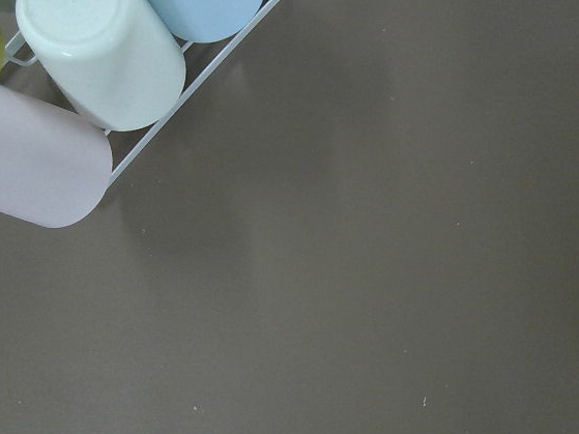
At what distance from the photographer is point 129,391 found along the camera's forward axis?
0.403 metres

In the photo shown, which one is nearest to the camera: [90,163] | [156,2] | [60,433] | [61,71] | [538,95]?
[61,71]

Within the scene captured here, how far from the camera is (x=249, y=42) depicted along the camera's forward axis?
14.69 inches

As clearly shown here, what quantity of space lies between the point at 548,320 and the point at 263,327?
22.4 centimetres

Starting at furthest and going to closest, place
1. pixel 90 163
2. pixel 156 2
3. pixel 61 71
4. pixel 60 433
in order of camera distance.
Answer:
pixel 60 433
pixel 90 163
pixel 156 2
pixel 61 71

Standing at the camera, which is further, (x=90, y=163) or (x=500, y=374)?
(x=500, y=374)

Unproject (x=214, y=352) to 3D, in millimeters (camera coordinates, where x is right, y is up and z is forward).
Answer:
(-61, -111, 396)

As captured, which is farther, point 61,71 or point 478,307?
point 478,307

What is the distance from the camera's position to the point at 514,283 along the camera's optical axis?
1.240ft

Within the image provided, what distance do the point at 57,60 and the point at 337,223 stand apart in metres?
0.229

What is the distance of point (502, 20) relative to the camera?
1.186ft

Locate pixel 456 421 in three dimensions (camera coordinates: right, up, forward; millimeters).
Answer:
(134, -164, 390)

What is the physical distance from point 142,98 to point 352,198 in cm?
17.9

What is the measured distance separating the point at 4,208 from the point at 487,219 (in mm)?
329

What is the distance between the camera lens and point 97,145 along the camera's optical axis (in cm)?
28.7

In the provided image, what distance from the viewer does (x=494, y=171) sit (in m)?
0.371

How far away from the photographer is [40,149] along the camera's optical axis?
0.251 metres

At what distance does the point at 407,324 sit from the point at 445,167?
12.8 centimetres

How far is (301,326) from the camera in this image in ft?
1.280

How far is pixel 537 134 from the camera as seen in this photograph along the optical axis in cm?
36.7

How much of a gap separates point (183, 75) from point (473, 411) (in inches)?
13.25

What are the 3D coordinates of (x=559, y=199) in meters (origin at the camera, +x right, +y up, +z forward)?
(0.207, 0.014, 0.371)
